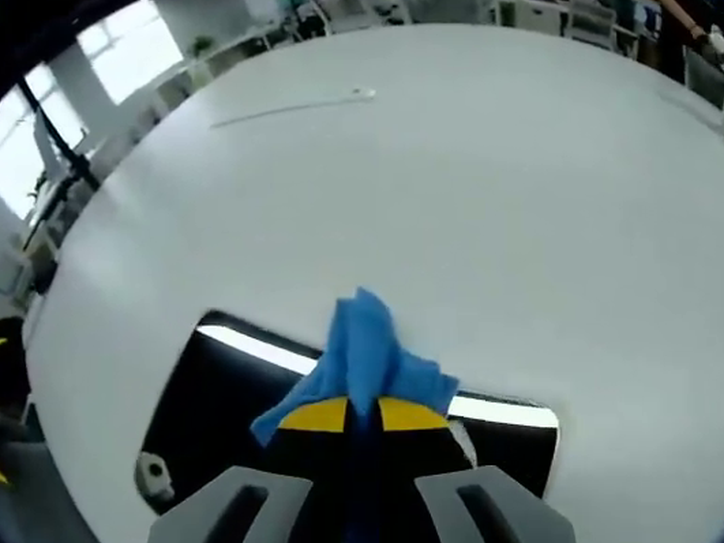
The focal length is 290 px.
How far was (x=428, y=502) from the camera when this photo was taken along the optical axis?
0.05 m

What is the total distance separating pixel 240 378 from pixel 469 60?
20.53 inches

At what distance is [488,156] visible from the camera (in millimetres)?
213

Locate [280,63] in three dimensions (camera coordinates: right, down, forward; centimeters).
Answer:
(-20.7, -54.8, 59.0)

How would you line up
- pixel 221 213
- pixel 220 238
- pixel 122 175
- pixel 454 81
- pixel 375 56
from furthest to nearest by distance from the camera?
pixel 122 175 > pixel 375 56 > pixel 454 81 > pixel 221 213 > pixel 220 238

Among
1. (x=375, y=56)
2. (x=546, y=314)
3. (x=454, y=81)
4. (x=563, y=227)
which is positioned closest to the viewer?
(x=546, y=314)

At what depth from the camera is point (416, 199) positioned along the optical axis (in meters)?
0.20

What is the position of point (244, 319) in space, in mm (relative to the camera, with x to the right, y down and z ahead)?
(-75, 31, 171)

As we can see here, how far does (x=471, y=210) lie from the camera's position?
0.612 ft

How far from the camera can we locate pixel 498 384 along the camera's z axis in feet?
0.41

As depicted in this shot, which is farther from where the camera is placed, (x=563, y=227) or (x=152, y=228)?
(x=152, y=228)

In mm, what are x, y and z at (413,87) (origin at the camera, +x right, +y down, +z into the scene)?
(70, -237, 315)

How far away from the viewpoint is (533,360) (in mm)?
125

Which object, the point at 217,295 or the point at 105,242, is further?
the point at 105,242

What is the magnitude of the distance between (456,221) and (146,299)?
27.3 centimetres

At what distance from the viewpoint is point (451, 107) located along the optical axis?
270mm

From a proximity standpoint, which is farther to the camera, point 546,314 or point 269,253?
point 269,253

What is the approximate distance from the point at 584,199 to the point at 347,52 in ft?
1.90

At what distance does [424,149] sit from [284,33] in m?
4.35

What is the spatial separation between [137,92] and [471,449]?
5571 mm

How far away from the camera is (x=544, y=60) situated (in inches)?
13.31

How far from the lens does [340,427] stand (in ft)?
0.27

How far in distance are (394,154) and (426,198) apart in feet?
0.21
